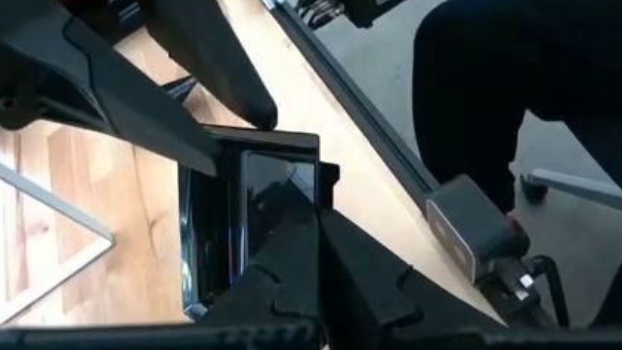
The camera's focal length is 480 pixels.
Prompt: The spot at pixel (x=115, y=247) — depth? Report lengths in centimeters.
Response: approx. 39.2 cm

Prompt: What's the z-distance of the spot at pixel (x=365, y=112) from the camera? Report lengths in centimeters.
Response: approx. 37.7 cm

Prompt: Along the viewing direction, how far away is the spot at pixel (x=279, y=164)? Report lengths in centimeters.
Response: approx. 12.4 cm

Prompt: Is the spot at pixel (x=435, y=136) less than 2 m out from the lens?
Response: yes

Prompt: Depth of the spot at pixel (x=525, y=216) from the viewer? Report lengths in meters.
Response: approx. 1.123 m

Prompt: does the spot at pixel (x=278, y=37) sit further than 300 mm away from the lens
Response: yes

